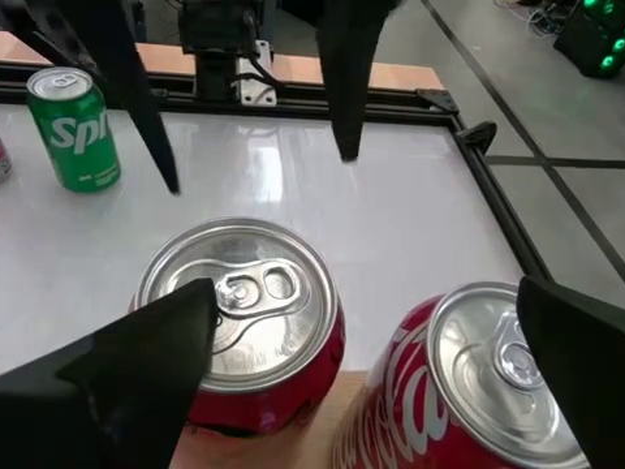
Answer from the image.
* **pixel (x=384, y=280) z distance from camera:** 18.1 inches
* **pixel (x=580, y=269) z distance from camera:** 66.8 inches
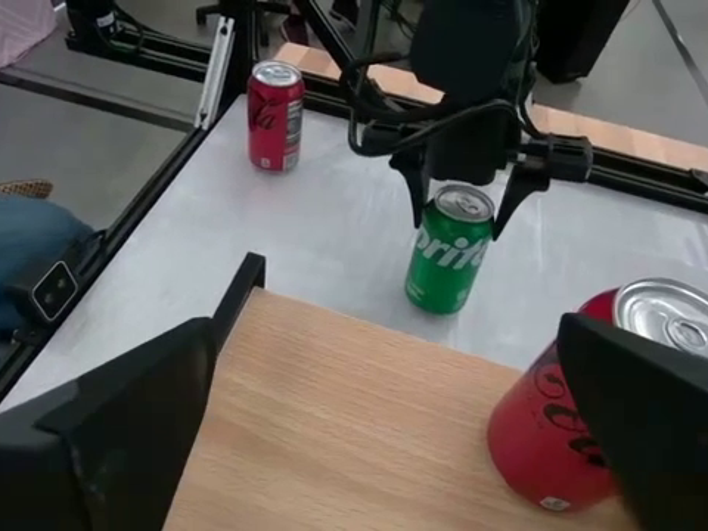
* **pixel (x=570, y=301) z distance from camera:** 21.3 inches
* **pixel (x=115, y=114) z distance from camera:** 77.8 inches
